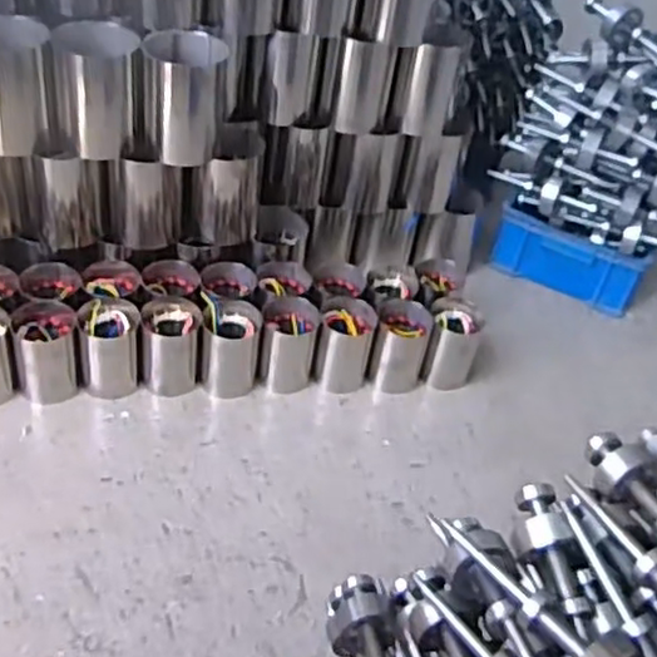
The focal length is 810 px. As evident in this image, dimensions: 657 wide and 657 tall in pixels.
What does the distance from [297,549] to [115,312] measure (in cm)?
43.7

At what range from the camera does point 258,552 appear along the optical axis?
1.086m

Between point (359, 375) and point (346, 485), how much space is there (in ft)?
0.651

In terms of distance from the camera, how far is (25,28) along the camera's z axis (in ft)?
3.670

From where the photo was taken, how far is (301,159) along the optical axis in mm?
1378

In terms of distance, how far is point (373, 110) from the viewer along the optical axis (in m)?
1.333

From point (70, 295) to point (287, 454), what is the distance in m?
0.411

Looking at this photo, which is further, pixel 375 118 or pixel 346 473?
pixel 375 118

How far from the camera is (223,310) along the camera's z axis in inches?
48.74

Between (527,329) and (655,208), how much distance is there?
309 mm

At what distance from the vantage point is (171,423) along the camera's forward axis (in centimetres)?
122.8

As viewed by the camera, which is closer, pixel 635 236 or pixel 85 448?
pixel 85 448

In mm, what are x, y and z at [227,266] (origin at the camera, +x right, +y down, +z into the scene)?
(-165, -102, 1322)

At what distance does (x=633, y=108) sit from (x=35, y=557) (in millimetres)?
1143

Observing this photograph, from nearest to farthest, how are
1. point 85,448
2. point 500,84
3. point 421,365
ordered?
1. point 85,448
2. point 421,365
3. point 500,84

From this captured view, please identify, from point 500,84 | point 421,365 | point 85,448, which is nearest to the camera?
point 85,448

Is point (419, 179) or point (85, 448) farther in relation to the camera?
point (419, 179)

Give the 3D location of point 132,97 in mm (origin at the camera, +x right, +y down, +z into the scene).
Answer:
(-276, -326, 1125)

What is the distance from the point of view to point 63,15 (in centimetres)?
115.0

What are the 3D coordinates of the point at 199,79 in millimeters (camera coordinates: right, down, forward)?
(-179, -346, 1110)

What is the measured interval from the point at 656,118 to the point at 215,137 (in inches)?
29.47

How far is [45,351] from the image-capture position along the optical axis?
46.76 inches

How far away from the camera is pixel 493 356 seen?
1.411 m
